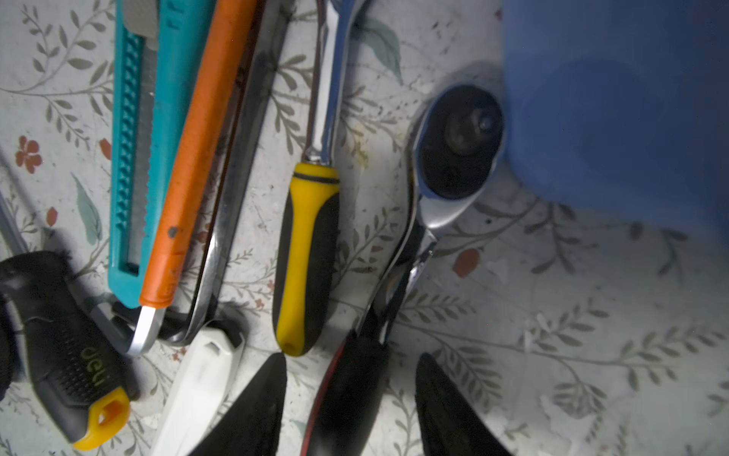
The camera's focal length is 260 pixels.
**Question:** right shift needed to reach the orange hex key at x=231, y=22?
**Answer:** No.

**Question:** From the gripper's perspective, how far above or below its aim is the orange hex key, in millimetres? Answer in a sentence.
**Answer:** Go 105mm up.

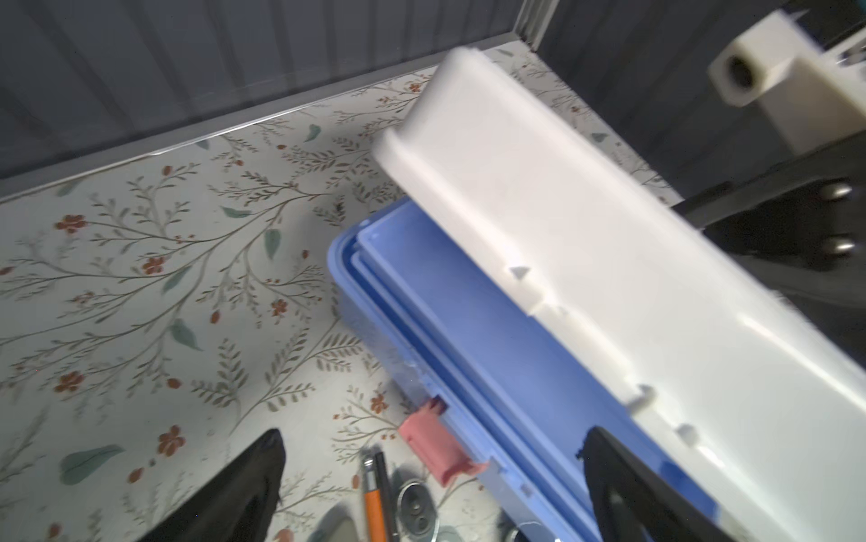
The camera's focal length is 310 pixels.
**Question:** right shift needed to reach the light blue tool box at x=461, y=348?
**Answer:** Yes.

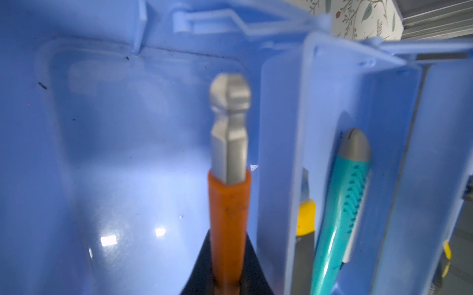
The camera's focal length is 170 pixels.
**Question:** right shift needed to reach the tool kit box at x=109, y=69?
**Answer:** No.

